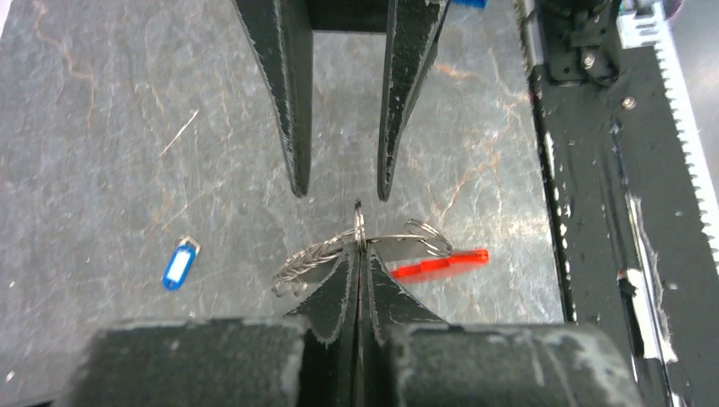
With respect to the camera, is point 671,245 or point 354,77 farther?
point 354,77

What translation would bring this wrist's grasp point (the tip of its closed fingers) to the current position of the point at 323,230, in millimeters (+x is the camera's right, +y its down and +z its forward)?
(-39, 7, 216)

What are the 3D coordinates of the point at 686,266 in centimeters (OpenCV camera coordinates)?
(26.5, 5.1, 30.0)

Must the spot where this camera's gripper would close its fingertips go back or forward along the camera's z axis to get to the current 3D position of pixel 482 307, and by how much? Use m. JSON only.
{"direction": "forward", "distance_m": 0.173}

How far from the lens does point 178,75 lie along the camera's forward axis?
45.0 centimetres

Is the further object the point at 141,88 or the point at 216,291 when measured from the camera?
the point at 141,88

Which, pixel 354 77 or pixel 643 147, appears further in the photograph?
pixel 354 77

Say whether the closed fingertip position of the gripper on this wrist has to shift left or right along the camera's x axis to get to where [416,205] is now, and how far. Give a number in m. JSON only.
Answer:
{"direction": "right", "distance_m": 0.052}

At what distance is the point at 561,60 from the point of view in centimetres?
36.2

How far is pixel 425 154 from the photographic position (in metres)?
0.368

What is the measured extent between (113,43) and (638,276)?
0.655m

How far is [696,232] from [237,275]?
0.414 m

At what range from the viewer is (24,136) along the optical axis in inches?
18.39

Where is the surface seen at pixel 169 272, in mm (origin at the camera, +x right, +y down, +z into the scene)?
(-201, 70, 375)

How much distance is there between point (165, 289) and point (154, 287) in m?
0.013

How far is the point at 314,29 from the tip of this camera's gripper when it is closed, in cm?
10.4

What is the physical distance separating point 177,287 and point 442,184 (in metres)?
0.287

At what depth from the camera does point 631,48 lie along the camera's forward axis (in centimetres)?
35.9

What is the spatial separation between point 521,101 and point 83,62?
0.553 m

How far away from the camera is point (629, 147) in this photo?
13.13 inches

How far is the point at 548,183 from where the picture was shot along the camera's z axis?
345mm

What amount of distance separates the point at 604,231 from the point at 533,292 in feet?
0.271

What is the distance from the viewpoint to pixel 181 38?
1.530 ft

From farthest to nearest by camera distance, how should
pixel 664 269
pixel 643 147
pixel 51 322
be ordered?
pixel 51 322, pixel 643 147, pixel 664 269

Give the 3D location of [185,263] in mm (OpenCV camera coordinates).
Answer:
(-185, 60, 376)

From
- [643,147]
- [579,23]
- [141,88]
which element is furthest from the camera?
[141,88]

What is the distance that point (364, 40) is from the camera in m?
0.418
